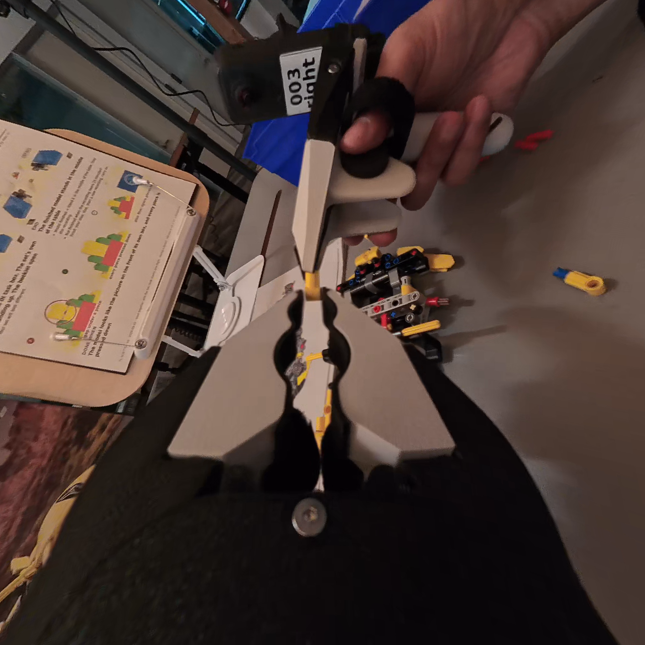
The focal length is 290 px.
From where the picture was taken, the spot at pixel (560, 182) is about 18.3cm away.
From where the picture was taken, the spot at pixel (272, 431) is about 6.9cm away.
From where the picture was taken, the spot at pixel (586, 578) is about 12.5cm away.
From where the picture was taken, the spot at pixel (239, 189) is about 230.2cm away.
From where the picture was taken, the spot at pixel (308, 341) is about 31.9cm away.
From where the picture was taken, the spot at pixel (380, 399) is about 7.7cm away.
